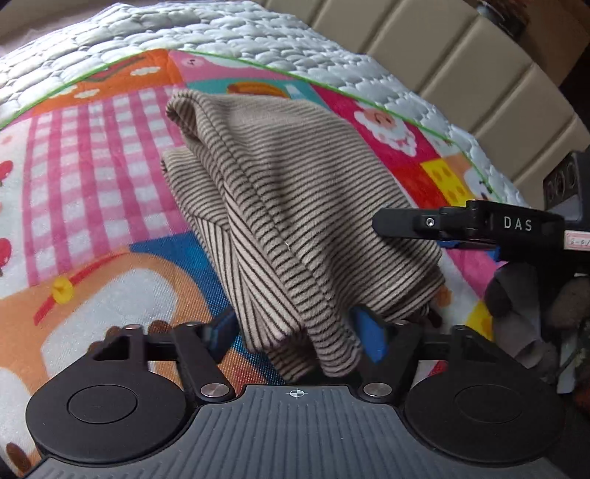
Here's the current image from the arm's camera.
### i need the depth for the white quilted bed cover at pixel (x=228, y=33)
(A) 27.9 centimeters
(B) 40.9 centimeters
(C) 19.0 centimeters
(B)

### How far does the padded beige headboard at pixel (x=461, y=74) lie from the point of view of this shot?
(A) 51.8 centimeters
(B) 24.4 centimeters
(A)

### How far does the colourful play mat at pixel (x=92, y=177) sit from the white quilted bed cover at pixel (x=228, y=33)?
(A) 18.7 centimeters
(B) 28.3 centimeters
(C) 43.0 centimeters
(D) 65.2 centimeters
(C)

